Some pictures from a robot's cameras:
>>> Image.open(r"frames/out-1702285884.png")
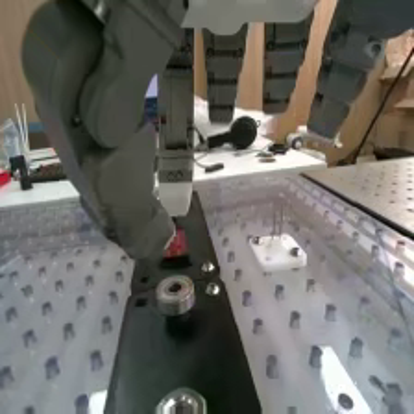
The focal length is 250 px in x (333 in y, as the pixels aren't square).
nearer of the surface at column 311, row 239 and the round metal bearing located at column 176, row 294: The round metal bearing located at column 176, row 294.
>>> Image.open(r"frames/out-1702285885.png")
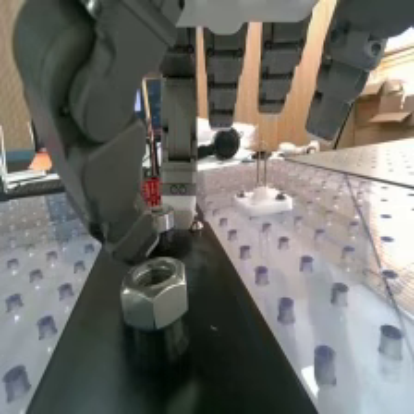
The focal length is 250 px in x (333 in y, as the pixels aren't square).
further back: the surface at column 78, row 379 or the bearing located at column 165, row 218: The bearing located at column 165, row 218.
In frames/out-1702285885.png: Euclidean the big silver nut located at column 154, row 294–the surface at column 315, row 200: 7 inches.
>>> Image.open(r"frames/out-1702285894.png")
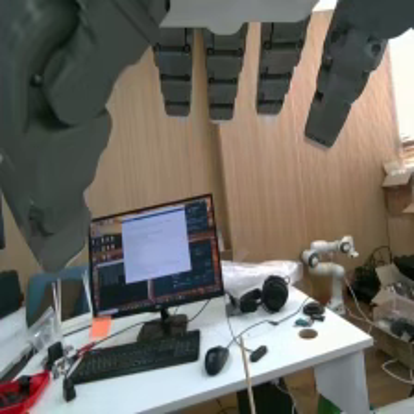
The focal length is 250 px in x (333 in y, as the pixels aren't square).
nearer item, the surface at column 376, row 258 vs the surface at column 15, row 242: The surface at column 15, row 242.
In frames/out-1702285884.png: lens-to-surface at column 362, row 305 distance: 6 inches.
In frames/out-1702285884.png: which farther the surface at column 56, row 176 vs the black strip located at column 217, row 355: The surface at column 56, row 176.
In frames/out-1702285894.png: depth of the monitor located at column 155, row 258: 41 inches.
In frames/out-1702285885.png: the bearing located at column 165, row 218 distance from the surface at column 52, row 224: 6 inches.
